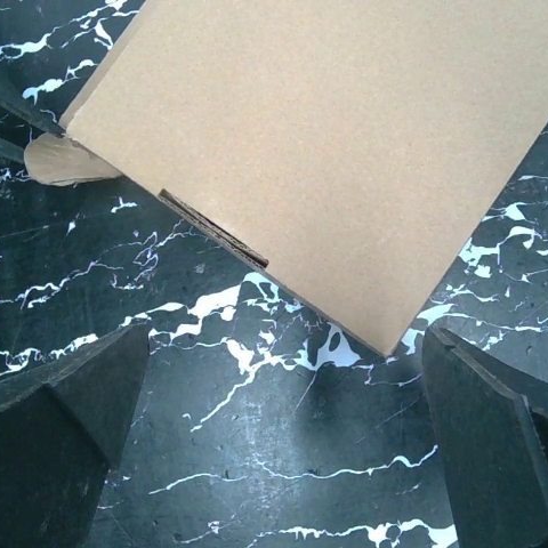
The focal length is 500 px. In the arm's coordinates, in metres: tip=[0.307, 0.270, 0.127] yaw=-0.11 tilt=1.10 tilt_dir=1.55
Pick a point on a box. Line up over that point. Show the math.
Box: at (328, 122)
Where the gripper would land: (324, 359)
Error right in the image ≈ 0.012 m
Error up in the image ≈ 0.094 m
Image right, in the arm's axes = (cos(yaw), sin(yaw)) = (cos(-0.11), sin(-0.11)) = (0.994, -0.110)
Image up, in the arm's axes = (-sin(yaw), cos(yaw)) = (0.110, 0.994)
Move = error right * image right + error up * image up = 0.012 * (0.994, -0.110) + 0.094 * (0.110, 0.994) = (0.022, 0.092) m
Goal = tip + move = (0.307, 0.270) + (0.022, 0.092) = (0.329, 0.362) m
Distance to move = sqrt(0.022^2 + 0.092^2) = 0.095 m
Lined up to begin with (within 0.02 m)? 0.095 >= 0.02, so no
